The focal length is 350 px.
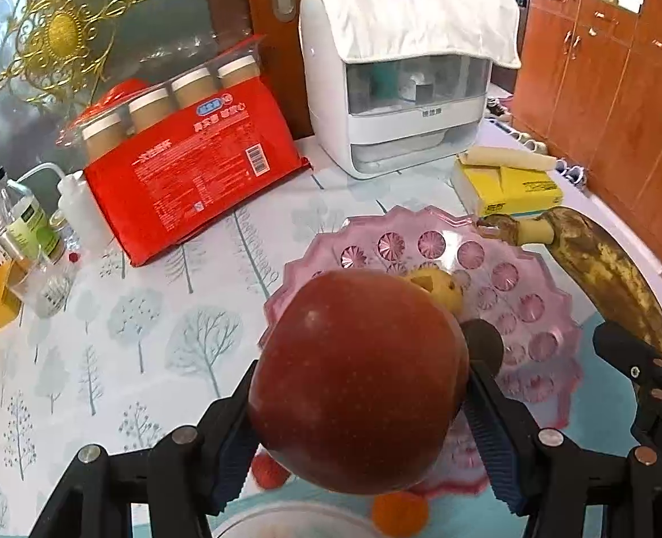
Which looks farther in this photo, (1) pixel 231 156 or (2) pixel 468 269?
(1) pixel 231 156

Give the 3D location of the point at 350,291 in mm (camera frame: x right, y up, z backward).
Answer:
(5, -6, -87)

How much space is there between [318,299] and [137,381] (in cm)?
34.6

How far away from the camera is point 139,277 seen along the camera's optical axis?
16.87 inches

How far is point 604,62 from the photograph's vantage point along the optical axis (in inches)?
43.58

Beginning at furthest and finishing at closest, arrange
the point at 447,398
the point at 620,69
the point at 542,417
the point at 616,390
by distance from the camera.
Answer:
1. the point at 620,69
2. the point at 616,390
3. the point at 542,417
4. the point at 447,398

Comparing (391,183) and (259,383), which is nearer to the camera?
(259,383)

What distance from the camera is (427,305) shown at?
91mm

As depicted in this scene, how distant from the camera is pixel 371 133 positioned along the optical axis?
1.394ft

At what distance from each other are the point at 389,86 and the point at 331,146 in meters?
0.13

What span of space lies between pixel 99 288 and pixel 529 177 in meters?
0.61

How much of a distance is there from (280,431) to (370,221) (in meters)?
0.29

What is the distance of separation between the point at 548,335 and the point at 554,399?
0.07 meters

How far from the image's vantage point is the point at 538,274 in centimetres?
29.7

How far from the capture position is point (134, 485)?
0.206 ft

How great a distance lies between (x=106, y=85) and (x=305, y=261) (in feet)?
1.50

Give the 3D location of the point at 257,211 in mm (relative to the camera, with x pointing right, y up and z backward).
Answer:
(-104, 81, -484)

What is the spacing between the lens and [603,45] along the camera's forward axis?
105.7 centimetres

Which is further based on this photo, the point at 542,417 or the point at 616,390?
the point at 616,390

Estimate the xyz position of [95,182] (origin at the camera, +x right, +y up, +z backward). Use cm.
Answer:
(-29.3, 10.7, -35.1)

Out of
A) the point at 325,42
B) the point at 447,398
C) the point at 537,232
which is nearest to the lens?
the point at 447,398

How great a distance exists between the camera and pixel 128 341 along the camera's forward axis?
0.37 metres

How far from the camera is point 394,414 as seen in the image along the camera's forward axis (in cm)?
7.8
